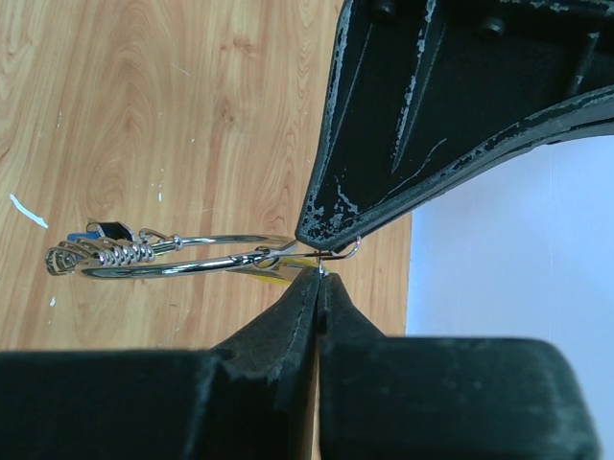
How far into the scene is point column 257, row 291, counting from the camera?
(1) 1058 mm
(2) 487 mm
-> 2
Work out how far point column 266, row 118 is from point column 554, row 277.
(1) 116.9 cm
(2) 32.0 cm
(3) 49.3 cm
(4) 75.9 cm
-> 3
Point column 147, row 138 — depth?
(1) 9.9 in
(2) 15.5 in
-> 2
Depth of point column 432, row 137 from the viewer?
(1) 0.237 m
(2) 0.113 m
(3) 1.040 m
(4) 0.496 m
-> 2
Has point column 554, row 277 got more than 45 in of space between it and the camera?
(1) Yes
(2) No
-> 2
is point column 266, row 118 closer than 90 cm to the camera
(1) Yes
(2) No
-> 1
